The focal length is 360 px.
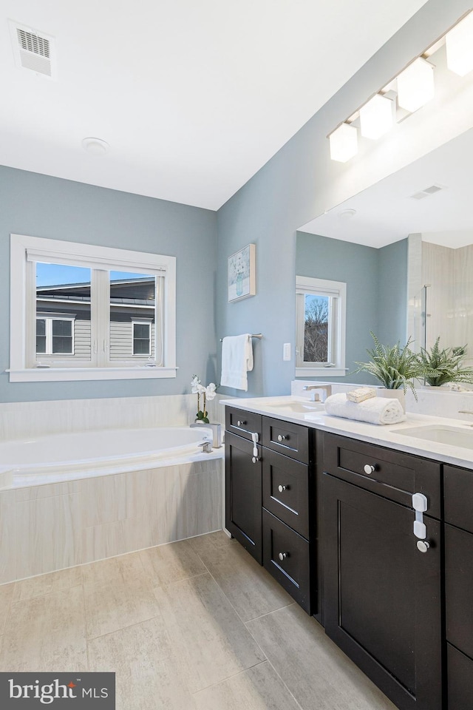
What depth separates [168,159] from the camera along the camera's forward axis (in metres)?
2.55

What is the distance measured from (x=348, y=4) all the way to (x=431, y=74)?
47cm

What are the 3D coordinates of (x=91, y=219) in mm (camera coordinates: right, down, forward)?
(-1179, -1101, 2932)

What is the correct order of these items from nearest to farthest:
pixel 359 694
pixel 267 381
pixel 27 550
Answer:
pixel 359 694 → pixel 27 550 → pixel 267 381

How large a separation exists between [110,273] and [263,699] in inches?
114

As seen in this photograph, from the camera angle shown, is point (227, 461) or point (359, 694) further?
point (227, 461)

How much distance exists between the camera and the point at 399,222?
1.62m

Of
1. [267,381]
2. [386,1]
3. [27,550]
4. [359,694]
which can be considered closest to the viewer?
[359,694]

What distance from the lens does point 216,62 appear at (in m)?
1.75

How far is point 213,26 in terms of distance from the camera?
1.57 meters

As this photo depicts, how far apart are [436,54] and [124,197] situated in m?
2.40

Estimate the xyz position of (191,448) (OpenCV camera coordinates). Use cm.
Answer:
(-31, 64, 246)

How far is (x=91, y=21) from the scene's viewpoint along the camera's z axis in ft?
5.06

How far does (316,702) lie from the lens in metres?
1.17

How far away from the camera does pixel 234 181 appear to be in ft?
9.36

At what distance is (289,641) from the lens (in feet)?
4.66

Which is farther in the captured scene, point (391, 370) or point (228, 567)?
point (228, 567)

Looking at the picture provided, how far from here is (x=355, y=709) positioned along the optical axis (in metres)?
1.13

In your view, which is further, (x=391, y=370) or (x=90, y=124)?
(x=90, y=124)

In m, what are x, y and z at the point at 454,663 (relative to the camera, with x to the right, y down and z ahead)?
(0.54, 0.76, 0.89)

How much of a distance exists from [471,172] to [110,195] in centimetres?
262

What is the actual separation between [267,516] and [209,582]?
1.49 ft

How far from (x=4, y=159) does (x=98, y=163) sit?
650 millimetres
